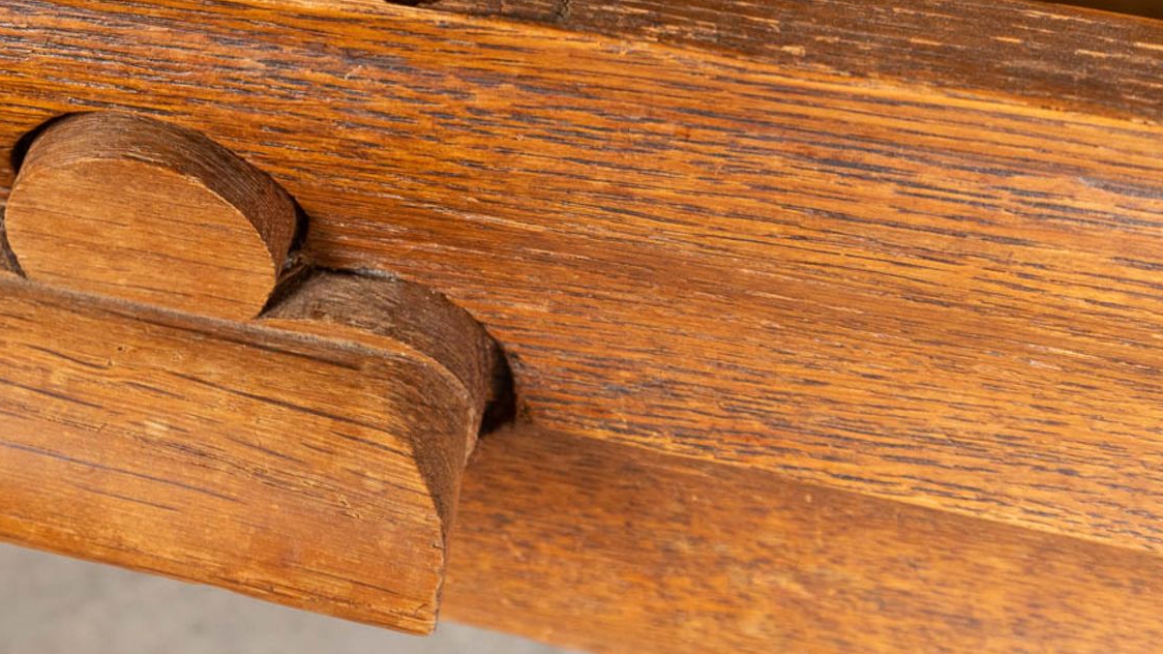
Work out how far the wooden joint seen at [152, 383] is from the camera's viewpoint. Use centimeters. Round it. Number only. 33
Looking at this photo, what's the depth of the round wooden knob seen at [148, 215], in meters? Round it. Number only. 0.32
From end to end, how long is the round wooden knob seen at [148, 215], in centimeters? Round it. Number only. 4
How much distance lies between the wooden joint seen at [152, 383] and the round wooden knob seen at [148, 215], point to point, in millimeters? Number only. 26
